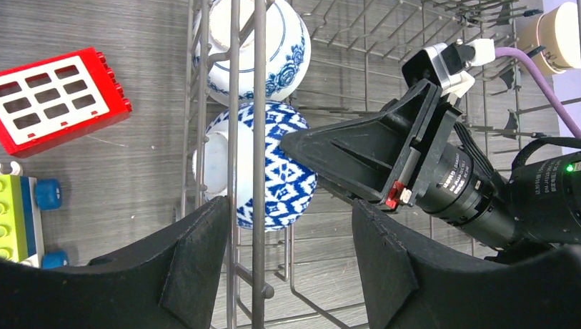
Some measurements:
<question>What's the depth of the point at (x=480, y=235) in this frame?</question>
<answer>240mm.</answer>
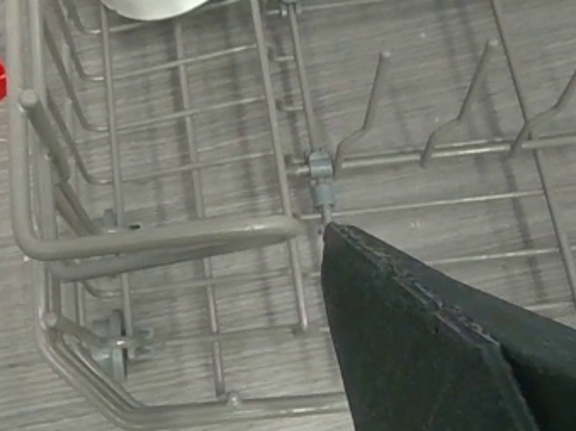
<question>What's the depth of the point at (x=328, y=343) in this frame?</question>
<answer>396mm.</answer>
